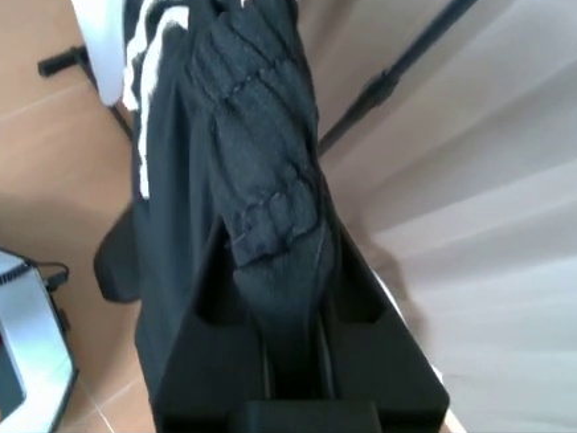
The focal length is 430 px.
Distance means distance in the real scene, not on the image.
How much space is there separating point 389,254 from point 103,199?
0.834 m

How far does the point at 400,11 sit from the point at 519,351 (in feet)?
2.923

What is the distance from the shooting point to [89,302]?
42.44 inches

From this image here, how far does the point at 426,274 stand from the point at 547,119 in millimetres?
589

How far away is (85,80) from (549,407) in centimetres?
159.7

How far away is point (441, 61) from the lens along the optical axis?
803 mm

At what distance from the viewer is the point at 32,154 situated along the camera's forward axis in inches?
44.10

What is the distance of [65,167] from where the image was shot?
1147 mm

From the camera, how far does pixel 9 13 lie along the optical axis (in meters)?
1.204

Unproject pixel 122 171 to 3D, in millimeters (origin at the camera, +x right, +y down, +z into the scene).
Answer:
(-489, -132, 1213)

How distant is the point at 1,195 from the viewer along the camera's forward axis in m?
1.058

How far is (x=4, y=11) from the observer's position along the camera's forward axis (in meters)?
1.199

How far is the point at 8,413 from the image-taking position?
2.514ft

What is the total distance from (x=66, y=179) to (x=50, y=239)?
0.574ft

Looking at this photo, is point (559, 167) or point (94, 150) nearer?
point (559, 167)

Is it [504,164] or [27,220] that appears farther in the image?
[27,220]

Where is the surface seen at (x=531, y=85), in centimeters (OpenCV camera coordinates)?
(37.9, -20.6, 70.9)

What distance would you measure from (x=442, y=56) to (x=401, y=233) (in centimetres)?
52.2

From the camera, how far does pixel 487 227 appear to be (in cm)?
96.2

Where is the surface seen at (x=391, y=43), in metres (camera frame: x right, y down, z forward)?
(0.199, -0.339, 0.855)

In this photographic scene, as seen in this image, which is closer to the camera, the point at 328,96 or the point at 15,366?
the point at 15,366
